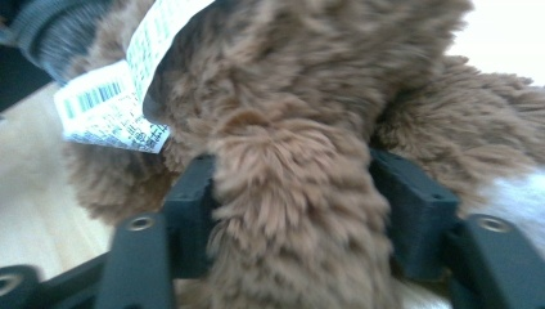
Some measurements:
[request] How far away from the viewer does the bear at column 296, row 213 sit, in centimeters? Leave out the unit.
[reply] 7.3
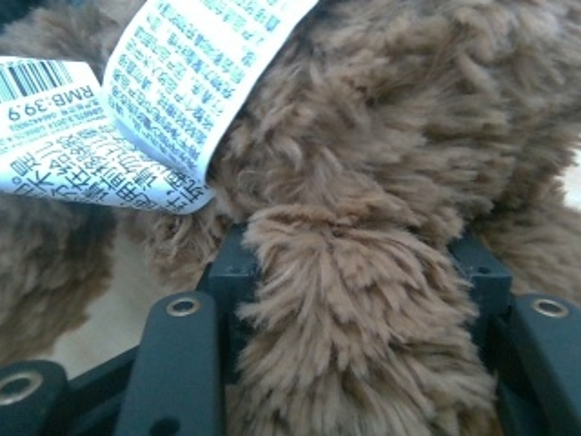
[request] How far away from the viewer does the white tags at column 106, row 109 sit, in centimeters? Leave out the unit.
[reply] 9.7
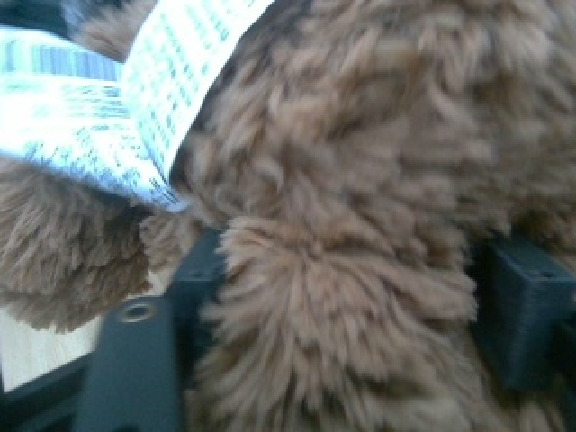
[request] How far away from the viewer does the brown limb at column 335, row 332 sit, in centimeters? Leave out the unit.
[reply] 6.9
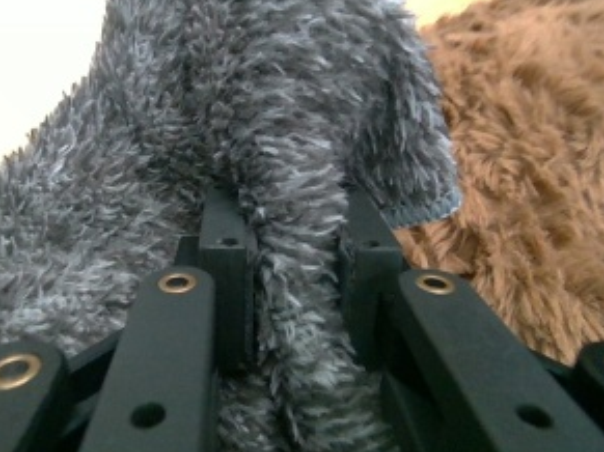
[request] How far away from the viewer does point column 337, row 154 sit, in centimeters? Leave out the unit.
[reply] 10.0
